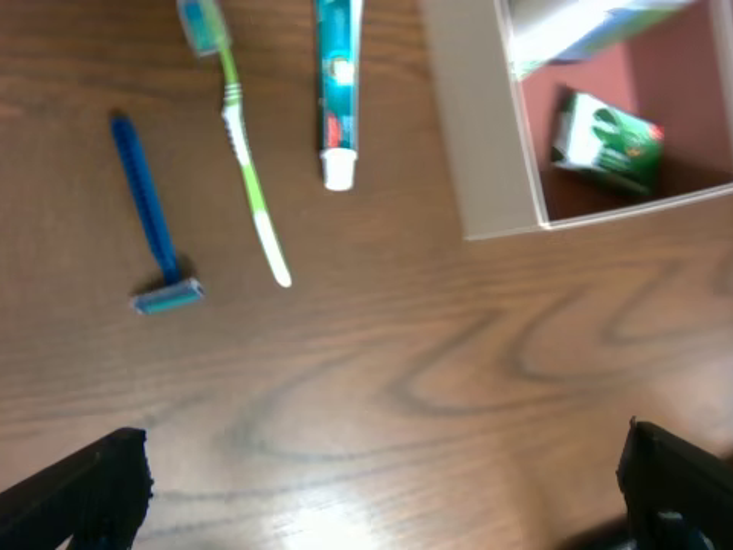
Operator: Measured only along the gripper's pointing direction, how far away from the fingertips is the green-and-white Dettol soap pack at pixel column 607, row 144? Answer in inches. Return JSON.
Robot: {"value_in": 12.4}
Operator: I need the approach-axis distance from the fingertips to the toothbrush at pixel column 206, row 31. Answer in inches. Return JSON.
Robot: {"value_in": 10.5}
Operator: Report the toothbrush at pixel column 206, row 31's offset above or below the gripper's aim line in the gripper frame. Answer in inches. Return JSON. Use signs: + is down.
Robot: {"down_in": -2.9}
